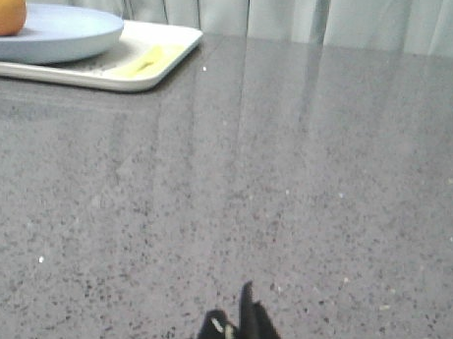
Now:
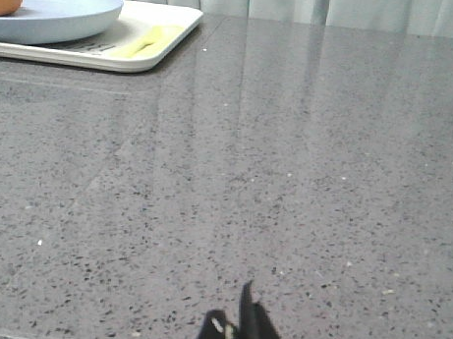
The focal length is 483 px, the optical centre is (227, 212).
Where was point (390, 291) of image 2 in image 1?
[387, 307]
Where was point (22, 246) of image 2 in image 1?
[23, 262]
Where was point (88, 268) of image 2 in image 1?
[89, 285]
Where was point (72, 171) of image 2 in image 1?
[73, 189]
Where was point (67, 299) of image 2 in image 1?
[67, 315]
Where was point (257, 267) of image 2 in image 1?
[256, 283]
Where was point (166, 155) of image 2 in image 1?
[166, 173]
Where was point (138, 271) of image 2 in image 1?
[137, 287]
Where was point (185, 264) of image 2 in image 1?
[184, 281]
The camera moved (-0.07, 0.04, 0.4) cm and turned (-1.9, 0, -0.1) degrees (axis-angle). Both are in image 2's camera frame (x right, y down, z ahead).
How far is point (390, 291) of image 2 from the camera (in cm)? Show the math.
Match in image 1: (387, 307)
Lens distortion: small
With the camera's turn undone = (387, 307) rotated by (1.9, 0, 0.1) degrees = (386, 291)
Parallax in x = 386 - 390 = -4 px, too small to triangulate
Estimated depth: about 21.9 cm
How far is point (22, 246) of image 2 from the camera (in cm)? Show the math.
Match in image 1: (23, 262)
Lens distortion: small
With the camera's turn undone = (23, 262) rotated by (1.9, 0, 0.1) degrees = (24, 246)
Parallax in x = 24 - 22 = 2 px, too small to triangulate
Estimated depth: about 22.8 cm
